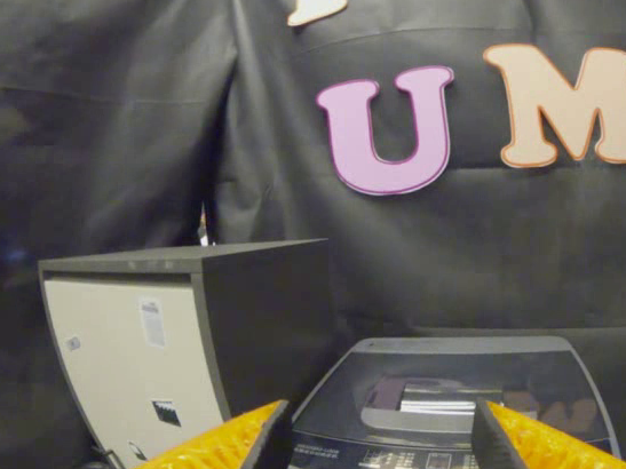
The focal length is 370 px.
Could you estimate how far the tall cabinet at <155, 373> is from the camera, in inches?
In this image, the depth of the tall cabinet at <155, 373> is roughly 14.6 in.
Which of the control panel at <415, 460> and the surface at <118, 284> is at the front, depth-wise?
When the control panel at <415, 460> and the surface at <118, 284> are compared by distance to the camera, the closer is the control panel at <415, 460>.
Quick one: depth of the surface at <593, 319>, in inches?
The depth of the surface at <593, 319> is 22.1 in.
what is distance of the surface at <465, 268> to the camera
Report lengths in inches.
The z-distance from the camera to the surface at <465, 268> is 27.2 in.
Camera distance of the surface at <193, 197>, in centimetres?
The estimated depth of the surface at <193, 197> from the camera is 83.8 cm.
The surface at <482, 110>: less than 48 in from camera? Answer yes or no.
Yes.
